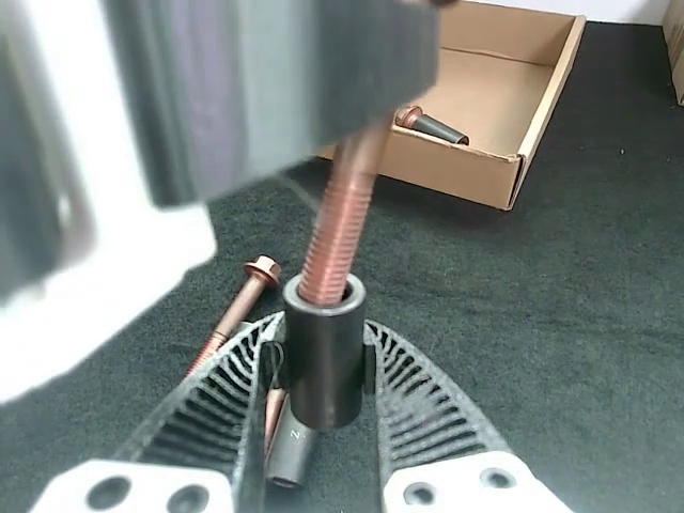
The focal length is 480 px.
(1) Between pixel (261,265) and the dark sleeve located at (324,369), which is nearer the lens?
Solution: dark sleeve located at (324,369)
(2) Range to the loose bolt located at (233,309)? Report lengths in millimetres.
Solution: 245
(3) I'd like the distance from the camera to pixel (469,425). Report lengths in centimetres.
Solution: 9.0
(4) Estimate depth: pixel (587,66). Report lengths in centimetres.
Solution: 35.8
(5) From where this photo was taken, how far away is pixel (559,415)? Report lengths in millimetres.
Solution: 204
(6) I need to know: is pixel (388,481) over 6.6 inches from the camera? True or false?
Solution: false
